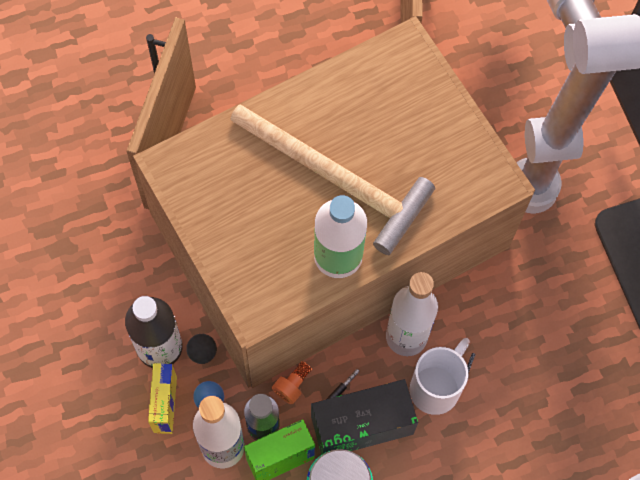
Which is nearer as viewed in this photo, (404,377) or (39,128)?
(404,377)

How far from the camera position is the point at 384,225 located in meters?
1.592

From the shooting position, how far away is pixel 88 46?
75.24 inches

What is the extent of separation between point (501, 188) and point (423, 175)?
0.104 m

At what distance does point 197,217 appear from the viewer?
1592mm

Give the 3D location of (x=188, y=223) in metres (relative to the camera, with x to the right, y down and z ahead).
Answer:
(-0.171, -0.021, 1.589)

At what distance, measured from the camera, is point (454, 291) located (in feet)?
5.823

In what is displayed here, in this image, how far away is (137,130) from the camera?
163.6 cm

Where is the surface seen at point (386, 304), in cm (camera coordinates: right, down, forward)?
(9.3, 9.0, 170.7)

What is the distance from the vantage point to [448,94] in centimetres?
166.2

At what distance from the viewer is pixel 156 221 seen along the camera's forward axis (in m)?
1.780

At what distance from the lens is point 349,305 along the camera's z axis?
5.280ft

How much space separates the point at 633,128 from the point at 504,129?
19.8 cm

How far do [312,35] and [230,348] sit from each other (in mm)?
544

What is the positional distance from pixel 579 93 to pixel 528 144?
216 mm

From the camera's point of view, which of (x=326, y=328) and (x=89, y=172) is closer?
(x=326, y=328)

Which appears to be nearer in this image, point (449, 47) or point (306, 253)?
point (306, 253)
